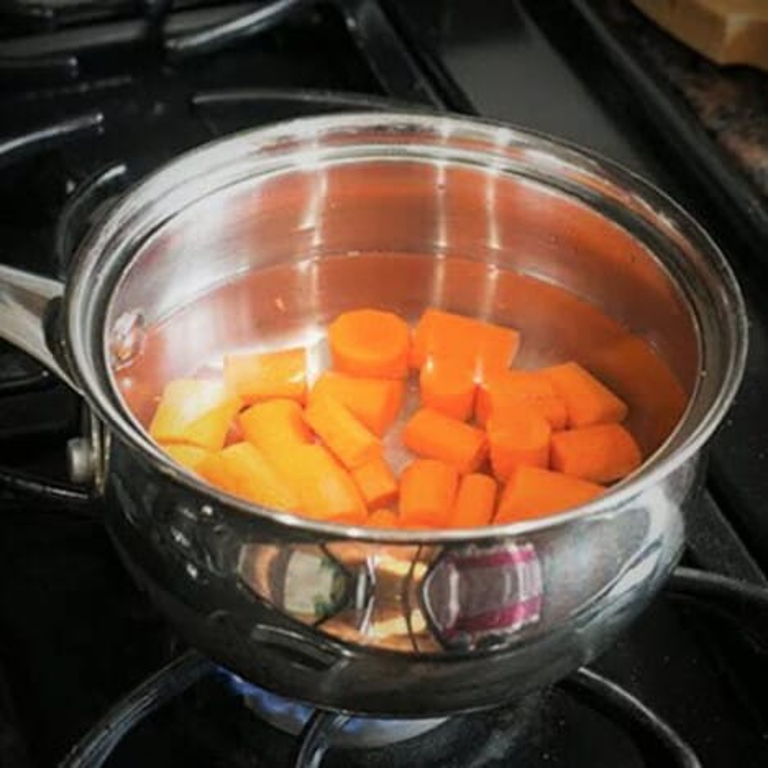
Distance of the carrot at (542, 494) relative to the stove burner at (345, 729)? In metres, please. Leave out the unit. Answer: 0.090
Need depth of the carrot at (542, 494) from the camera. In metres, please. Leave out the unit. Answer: 0.732
